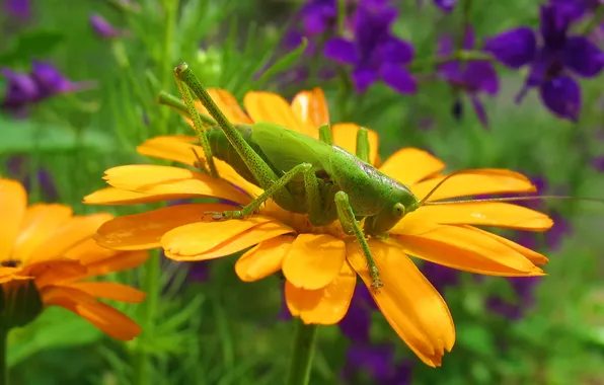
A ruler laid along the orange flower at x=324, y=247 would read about 5.6 cm.
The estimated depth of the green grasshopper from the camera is 13.2 cm.
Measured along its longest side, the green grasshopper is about 4.9 cm.
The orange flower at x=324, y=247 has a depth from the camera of 12.3 cm.
